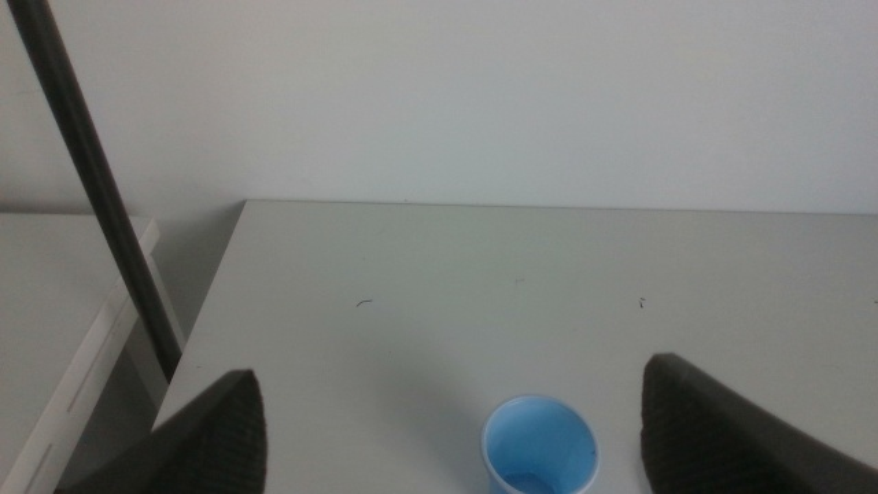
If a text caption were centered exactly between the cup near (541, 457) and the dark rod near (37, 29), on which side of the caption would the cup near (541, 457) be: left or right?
Right

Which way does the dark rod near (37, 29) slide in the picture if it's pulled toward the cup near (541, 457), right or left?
Right

